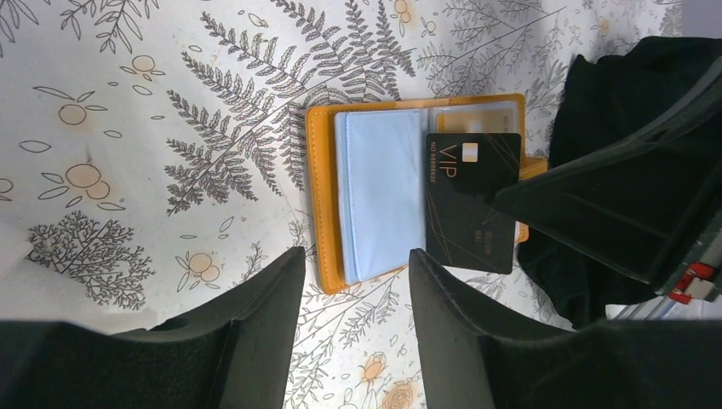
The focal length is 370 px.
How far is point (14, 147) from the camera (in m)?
0.135
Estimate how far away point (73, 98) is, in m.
0.142
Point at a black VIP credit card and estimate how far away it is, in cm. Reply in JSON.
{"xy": [472, 159], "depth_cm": 21.0}
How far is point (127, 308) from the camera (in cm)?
16.2
